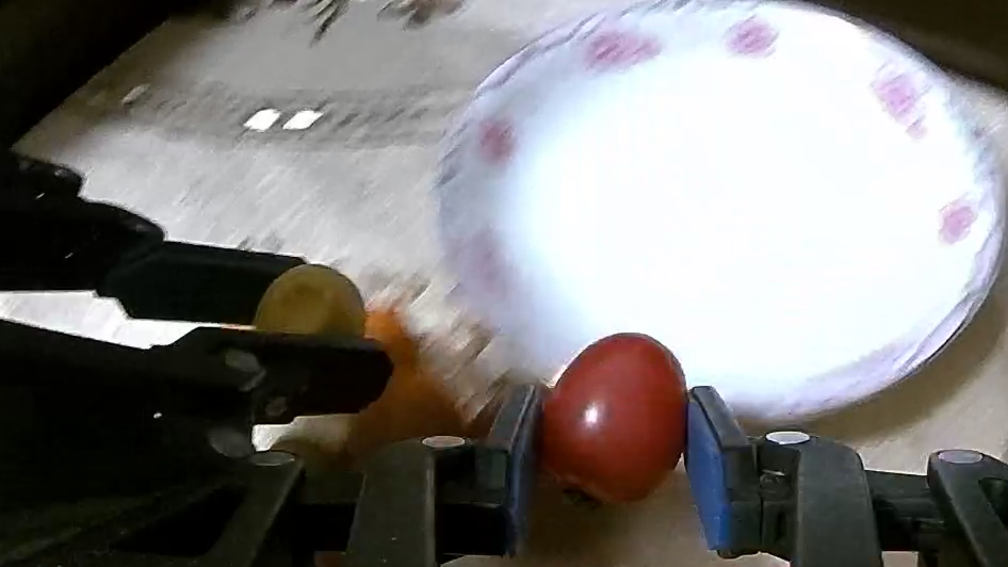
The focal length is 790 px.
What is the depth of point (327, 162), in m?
0.296
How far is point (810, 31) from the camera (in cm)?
29.3
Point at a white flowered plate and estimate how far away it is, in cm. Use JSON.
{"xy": [752, 182], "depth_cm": 27.1}
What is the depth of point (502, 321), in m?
0.211
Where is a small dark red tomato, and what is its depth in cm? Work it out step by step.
Position in the image: (616, 404)
Edge pixels: (613, 335), (613, 502)
Size in the image = 502 − 335 = 167 px
True size ≈ 3.0 cm
Depth = focal length × true size ÷ size in the image = 790 × 3.0 ÷ 167 = 14.2 cm
